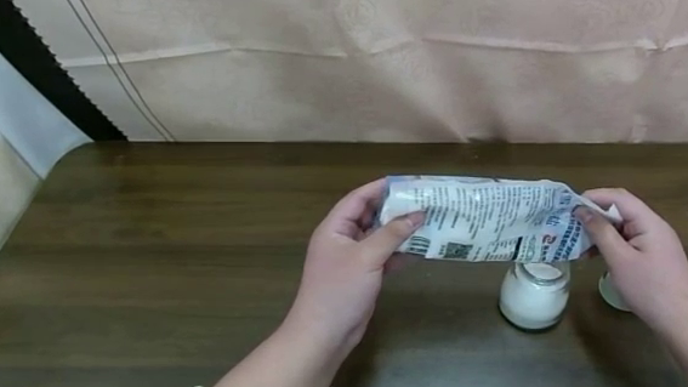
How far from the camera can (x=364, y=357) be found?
543 mm

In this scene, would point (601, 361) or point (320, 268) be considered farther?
point (601, 361)

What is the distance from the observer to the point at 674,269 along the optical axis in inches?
16.06

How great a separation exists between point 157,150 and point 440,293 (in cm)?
42.4

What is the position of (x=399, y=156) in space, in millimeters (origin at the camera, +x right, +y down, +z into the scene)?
(71, -52, 736)

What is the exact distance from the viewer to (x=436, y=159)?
72.0cm

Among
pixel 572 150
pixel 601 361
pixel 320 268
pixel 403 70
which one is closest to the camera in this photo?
pixel 320 268

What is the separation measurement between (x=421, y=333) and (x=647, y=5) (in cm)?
41.7

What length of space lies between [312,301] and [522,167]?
0.380 m

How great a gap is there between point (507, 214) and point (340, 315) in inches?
5.81

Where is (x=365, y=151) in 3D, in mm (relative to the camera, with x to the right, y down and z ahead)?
(29, -60, 750)

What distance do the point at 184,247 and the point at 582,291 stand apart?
421mm

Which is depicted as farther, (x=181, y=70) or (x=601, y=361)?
(x=181, y=70)

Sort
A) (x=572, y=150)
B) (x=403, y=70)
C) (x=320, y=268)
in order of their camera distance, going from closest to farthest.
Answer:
(x=320, y=268) < (x=403, y=70) < (x=572, y=150)

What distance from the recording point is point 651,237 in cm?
41.8

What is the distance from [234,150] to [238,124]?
0.179 ft

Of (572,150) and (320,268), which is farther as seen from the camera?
(572,150)

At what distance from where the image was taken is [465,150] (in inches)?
28.53

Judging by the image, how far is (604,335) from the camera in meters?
0.533

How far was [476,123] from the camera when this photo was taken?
27.84 inches

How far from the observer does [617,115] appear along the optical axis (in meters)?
0.645

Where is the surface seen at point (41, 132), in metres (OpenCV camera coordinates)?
(-0.350, -0.081, 0.723)

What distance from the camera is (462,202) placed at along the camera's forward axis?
1.389 feet
